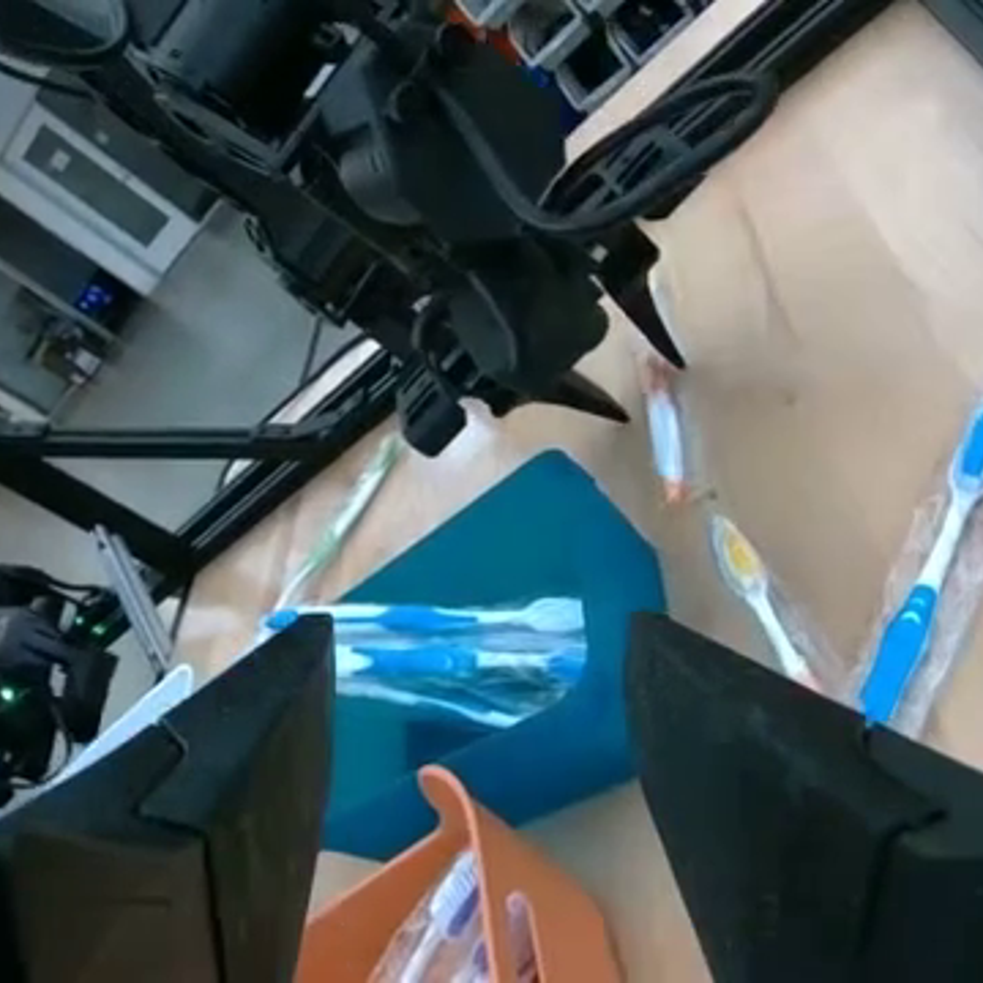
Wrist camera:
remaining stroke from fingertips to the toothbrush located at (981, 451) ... 0.174 metres
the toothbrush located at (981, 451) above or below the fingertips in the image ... above
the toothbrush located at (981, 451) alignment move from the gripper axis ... 0.179 metres right, 0.030 metres down
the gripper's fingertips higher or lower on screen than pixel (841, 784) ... higher
